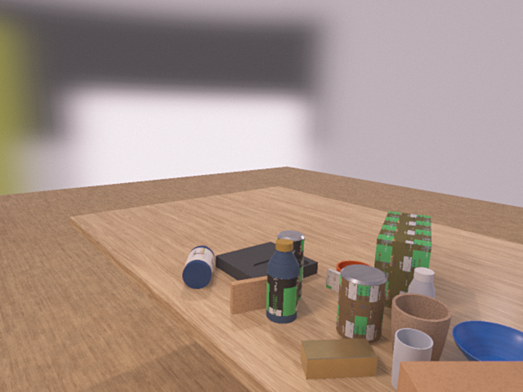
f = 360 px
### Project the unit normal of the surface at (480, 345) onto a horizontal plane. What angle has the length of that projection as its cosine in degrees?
approx. 48 degrees

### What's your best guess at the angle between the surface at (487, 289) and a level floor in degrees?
approx. 0 degrees

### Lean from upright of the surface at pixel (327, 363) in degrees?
approx. 0 degrees

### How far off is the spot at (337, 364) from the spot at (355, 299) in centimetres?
approx. 10 cm

